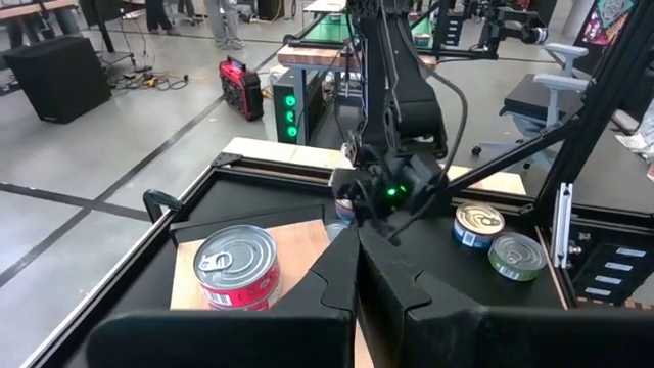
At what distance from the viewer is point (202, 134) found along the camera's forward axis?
2862 mm

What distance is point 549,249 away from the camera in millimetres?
623

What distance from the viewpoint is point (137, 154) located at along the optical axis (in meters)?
2.597

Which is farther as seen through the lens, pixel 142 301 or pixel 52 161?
pixel 52 161

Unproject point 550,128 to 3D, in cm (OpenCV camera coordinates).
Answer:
(38.7, -10.2, 57.4)

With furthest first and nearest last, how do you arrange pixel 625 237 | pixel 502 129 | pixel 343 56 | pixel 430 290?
pixel 502 129 → pixel 343 56 → pixel 625 237 → pixel 430 290

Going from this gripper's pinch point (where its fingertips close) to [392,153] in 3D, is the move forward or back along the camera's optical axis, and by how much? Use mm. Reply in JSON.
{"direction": "forward", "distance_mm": 357}

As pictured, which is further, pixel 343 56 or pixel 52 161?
pixel 52 161

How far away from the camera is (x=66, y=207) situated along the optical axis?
2.100 meters

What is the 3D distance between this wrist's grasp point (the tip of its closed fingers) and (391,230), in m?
0.410

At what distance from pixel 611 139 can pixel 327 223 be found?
122.03 inches

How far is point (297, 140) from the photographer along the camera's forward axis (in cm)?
221.9

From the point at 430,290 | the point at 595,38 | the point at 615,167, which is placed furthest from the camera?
the point at 595,38

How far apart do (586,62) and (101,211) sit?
11.155ft

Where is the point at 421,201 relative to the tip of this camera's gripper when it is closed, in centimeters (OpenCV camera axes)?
(11.2, 0.1, 32.7)

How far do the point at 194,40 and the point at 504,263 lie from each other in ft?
18.680

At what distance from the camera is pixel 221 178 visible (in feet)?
2.648

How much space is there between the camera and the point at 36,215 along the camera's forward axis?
6.686ft

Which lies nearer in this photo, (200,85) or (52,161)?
(52,161)

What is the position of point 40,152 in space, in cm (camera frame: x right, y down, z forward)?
(-231.2, -27.1, 261.7)

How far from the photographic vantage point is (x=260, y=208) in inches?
28.49

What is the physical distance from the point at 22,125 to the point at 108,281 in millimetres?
3496

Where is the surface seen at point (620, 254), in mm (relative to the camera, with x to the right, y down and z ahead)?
(583, 135, 653)

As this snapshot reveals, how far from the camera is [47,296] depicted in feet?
5.171

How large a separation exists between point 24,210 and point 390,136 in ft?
8.525

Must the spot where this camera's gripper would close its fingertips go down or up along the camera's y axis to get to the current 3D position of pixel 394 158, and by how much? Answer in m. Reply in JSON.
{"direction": "up", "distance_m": 0.059}

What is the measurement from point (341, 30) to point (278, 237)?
1887 mm
